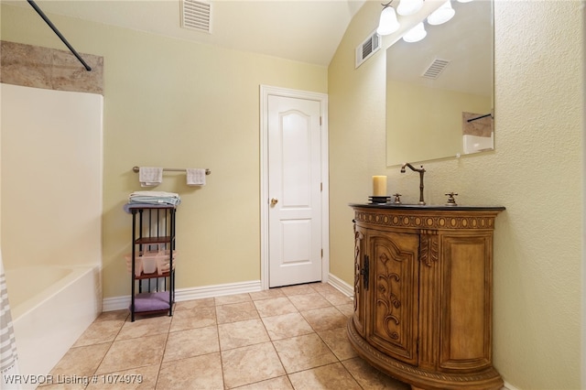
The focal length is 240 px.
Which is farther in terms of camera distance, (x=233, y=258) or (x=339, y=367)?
(x=233, y=258)

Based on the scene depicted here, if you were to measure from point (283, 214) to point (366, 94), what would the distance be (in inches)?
56.2

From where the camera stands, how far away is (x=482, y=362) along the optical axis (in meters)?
1.15

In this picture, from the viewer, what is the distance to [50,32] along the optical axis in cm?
199

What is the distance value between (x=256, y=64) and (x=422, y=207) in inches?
87.7

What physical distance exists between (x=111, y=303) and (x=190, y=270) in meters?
0.67

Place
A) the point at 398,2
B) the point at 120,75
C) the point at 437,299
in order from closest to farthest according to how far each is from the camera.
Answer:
the point at 437,299 < the point at 398,2 < the point at 120,75

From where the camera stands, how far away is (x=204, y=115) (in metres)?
2.36

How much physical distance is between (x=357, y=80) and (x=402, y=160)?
38.3 inches

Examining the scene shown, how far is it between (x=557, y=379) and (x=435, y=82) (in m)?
1.63

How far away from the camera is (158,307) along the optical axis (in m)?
1.96

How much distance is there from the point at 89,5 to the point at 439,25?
2.70 m

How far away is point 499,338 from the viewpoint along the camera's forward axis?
118 centimetres

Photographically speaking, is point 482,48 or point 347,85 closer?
point 482,48

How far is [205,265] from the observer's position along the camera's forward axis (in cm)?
237

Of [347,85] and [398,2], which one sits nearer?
[398,2]

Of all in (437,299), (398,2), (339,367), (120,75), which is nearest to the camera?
(437,299)

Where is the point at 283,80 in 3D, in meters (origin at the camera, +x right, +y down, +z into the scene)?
(-0.11, -1.26, 2.63)

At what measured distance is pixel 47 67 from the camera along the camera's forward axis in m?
1.97

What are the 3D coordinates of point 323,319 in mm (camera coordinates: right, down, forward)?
(246, 1001, 1921)

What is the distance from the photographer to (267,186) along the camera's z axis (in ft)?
8.38

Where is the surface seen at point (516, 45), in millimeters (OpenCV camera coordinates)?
(1056, -706, 1131)

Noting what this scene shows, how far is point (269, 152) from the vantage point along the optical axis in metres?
2.55
